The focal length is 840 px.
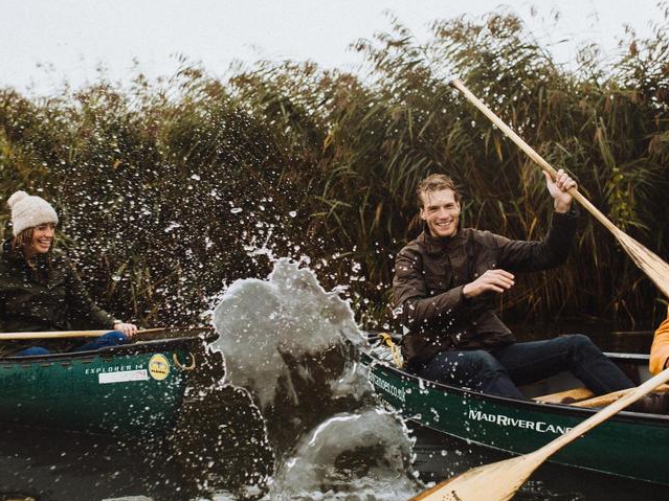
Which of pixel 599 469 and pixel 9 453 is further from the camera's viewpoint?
pixel 9 453

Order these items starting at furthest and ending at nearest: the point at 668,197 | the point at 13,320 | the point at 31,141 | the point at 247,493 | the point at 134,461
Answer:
the point at 31,141 → the point at 668,197 → the point at 13,320 → the point at 134,461 → the point at 247,493

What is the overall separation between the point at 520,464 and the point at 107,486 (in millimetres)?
1997

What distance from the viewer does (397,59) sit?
7065 millimetres

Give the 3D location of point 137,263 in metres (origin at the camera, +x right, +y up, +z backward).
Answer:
(-1.73, -0.11, -7.34)

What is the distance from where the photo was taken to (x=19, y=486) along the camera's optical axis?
3.99 metres

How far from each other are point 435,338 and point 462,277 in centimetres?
34

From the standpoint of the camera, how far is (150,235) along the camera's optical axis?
24.7 ft

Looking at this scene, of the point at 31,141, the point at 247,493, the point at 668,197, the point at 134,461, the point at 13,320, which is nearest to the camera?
the point at 247,493

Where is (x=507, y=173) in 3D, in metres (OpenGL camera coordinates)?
(1.38, 0.62, -6.74)

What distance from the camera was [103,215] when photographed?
7556 mm

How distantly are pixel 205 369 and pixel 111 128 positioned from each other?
278 cm

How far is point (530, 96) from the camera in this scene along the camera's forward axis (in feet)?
22.1

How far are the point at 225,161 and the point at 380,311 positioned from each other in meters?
1.97

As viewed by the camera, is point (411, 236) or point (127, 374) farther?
point (411, 236)

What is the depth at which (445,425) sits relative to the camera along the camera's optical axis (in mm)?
4366

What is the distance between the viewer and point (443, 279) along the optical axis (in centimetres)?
422

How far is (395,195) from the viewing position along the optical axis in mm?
6852

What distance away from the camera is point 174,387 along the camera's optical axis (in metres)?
4.54

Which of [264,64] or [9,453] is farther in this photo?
[264,64]

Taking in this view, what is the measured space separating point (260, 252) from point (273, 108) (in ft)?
4.27

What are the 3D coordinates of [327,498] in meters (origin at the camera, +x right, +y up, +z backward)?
(-0.03, -1.06, -3.56)

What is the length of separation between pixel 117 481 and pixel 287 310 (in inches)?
103
